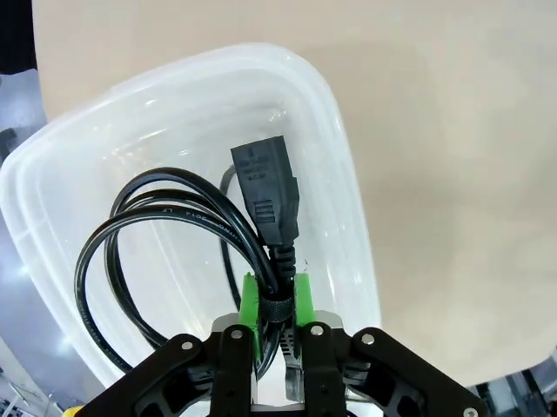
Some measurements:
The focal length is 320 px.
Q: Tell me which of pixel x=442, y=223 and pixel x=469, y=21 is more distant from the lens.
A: pixel x=442, y=223
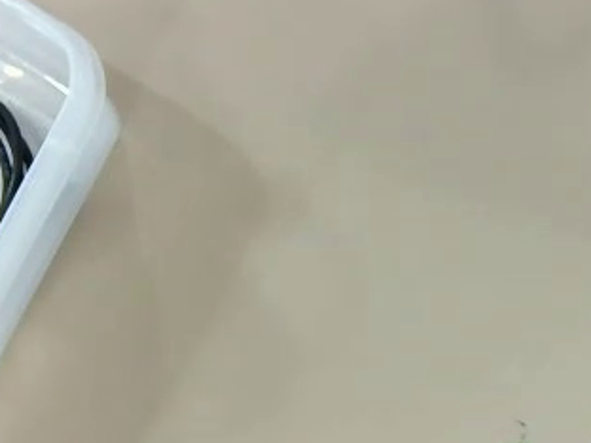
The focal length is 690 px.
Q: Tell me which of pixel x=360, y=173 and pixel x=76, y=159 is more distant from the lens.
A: pixel x=360, y=173
